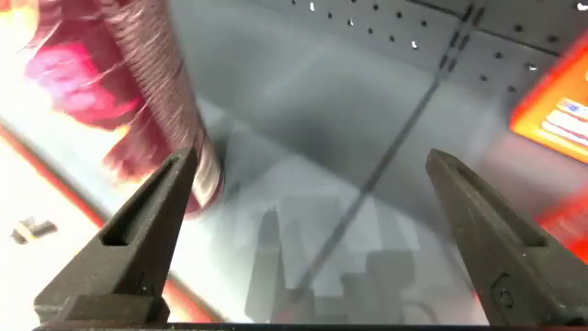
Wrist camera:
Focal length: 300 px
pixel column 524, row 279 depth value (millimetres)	71
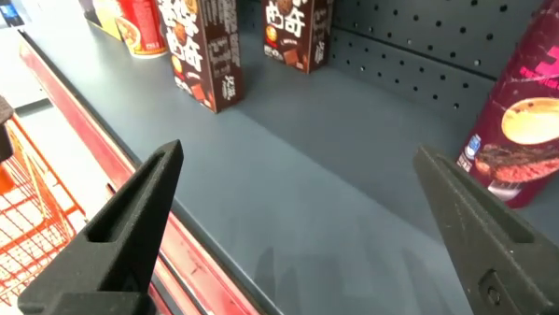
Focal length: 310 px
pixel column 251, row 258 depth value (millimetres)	222
